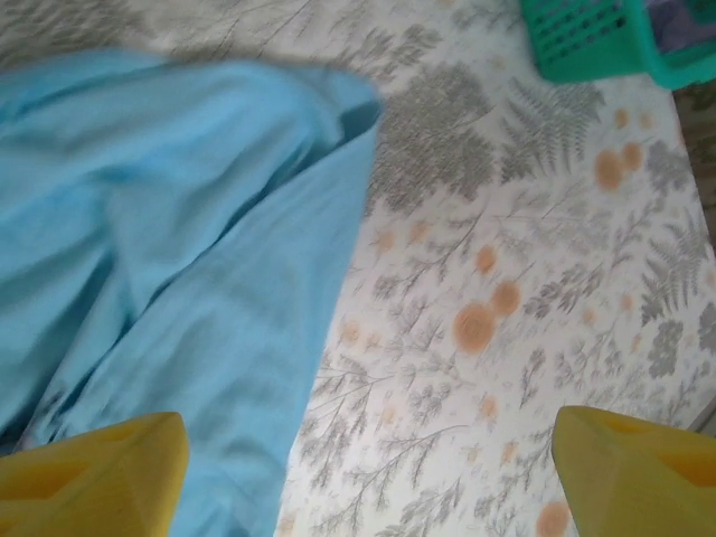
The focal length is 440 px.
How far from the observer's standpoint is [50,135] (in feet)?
0.693

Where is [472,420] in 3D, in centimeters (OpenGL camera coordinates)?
(8.8, -12.0, -34.5)

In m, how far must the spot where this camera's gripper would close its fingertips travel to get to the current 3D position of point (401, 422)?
0.236

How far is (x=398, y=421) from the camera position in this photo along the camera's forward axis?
1.031 ft

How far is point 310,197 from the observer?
273 mm

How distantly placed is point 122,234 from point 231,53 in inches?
4.97

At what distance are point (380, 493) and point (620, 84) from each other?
1.420 feet

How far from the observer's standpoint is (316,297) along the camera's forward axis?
280mm

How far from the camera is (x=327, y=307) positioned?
284mm

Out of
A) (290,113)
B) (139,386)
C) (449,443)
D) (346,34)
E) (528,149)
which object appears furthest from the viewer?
(528,149)

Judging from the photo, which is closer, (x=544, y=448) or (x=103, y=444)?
(x=103, y=444)

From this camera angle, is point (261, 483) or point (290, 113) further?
point (290, 113)

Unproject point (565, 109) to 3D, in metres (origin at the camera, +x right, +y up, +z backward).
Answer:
(0.183, 0.144, -0.389)

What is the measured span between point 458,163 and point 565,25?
0.433 feet

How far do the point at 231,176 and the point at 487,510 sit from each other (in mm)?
323

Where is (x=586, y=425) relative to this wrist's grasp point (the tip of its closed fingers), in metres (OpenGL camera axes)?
(0.040, 0.005, 0.014)

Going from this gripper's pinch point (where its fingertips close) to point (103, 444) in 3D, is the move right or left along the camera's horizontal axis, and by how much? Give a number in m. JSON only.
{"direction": "left", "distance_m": 0.047}

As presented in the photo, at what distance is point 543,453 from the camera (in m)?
0.380

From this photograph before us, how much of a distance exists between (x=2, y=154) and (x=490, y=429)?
36.2cm

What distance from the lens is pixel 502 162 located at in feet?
1.171

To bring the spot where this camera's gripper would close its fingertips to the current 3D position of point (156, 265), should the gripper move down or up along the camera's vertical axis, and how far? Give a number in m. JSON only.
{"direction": "up", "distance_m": 0.036}

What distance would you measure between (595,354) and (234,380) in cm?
33.7

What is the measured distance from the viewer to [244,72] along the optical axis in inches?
9.81

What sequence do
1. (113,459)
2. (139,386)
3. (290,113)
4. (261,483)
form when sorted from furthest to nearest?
(290,113) > (261,483) > (139,386) > (113,459)

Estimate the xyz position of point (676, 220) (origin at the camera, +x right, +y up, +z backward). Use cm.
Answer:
(34.0, 5.2, -46.6)

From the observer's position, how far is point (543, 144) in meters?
0.377

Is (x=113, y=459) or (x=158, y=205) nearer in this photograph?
(x=113, y=459)
